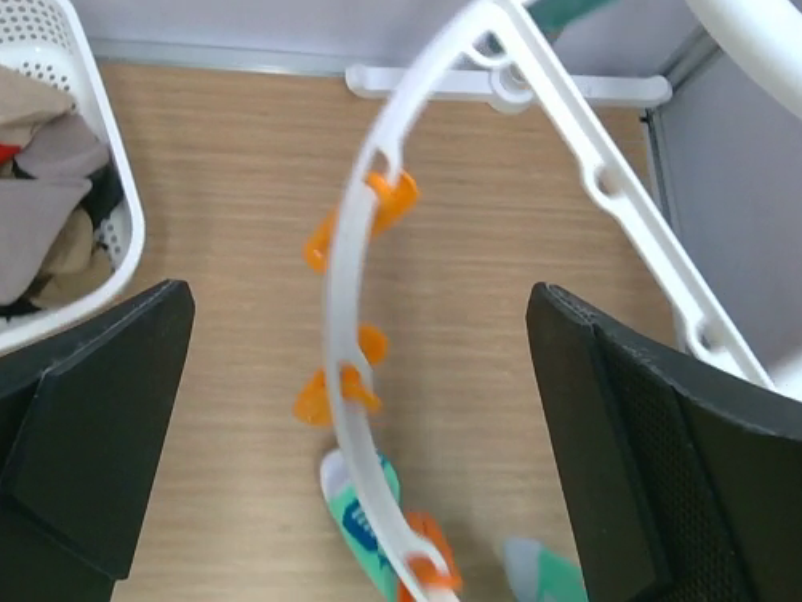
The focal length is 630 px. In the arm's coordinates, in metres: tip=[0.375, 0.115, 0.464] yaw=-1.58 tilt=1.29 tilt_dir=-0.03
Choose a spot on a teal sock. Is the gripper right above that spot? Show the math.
Teal sock: at (338, 490)
Where the gripper would land: (315, 437)
Error right in the picture ≈ 0.019 m
Error up in the picture ≈ -0.044 m
Picture right, in the arm's axes = (cos(yaw), sin(yaw)) = (cos(-1.58), sin(-1.58)) = (-0.009, -1.000)
Picture up, in the arm's axes = (-sin(yaw), cos(yaw)) = (1.000, -0.009)
Move = error right × picture right + error up × picture up = 0.019 × (-0.009, -1.000) + (-0.044) × (1.000, -0.009) = (-0.044, -0.019) m
Goal = tip + move = (0.375, 0.115) + (-0.044, -0.019) = (0.331, 0.096) m
Distance to move = √((-0.044)² + (-0.019)²) = 0.048 m
Lined up (within 0.02 m)? 0.048 ≥ 0.02, so no
